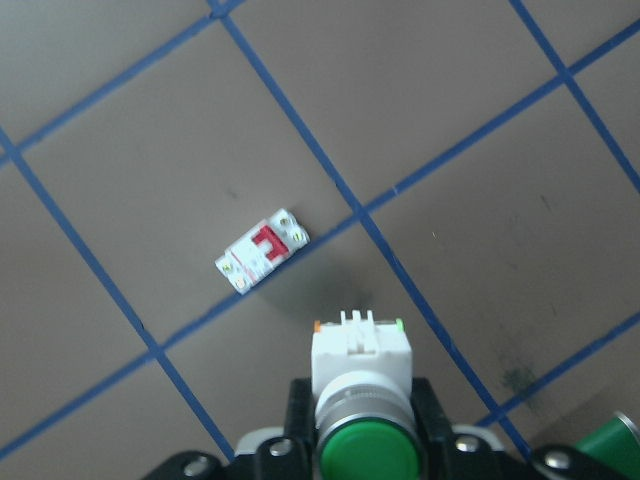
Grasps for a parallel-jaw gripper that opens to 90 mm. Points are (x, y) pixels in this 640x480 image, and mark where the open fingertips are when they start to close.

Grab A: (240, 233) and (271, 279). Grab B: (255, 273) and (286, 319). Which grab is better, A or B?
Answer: A

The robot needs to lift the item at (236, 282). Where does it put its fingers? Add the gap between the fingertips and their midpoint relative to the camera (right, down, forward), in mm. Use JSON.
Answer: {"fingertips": [[243, 225], [282, 275]], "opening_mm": 56, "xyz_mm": [-55, 12, 405]}

